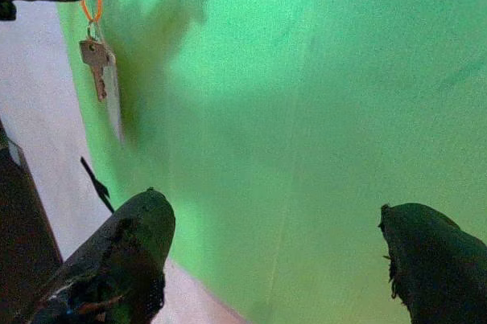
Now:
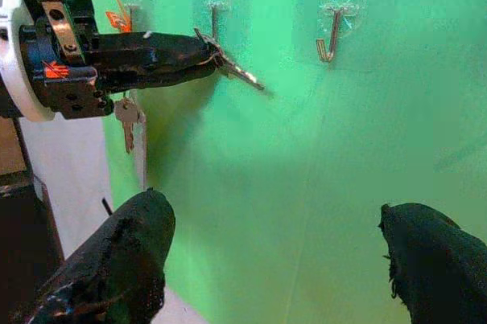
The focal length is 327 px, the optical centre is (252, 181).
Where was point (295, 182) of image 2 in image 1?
[283, 121]
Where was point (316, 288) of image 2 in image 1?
[307, 237]
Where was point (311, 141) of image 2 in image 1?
[300, 71]
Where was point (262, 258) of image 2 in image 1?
[249, 209]
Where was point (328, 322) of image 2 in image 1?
[319, 273]
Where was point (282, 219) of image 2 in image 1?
[268, 165]
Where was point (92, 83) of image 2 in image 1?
moved
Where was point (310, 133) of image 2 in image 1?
[298, 61]
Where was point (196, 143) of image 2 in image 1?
[172, 85]
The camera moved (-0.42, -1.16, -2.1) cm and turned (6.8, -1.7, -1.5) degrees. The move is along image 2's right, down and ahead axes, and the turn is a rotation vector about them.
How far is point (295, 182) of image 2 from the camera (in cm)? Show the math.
Match in image 1: (283, 121)
Lens distortion: small
Corrected for the turn = (283, 121) rotated by (-6.8, 1.7, 1.5) degrees = (293, 161)
Disparity in y = 161 - 182 = -21 px
Pixels from centre = 161 - 181 = -20 px
Depth = (focal length * move down - pixels from centre * move ahead) / disparity = (327 * (-1.16) - (-20) * (-2.1)) / (-21) = (-379.32 - 42) / (-21) = -421.32 / (-21) = 20.1 cm
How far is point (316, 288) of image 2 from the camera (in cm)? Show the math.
Match in image 1: (307, 237)
Lens distortion: small
Corrected for the turn = (307, 237) rotated by (-6.8, 1.7, 1.5) degrees = (317, 280)
Disparity in y = 280 - 288 = -8 px, too small to triangulate
Depth by eye ~ 22.4 cm
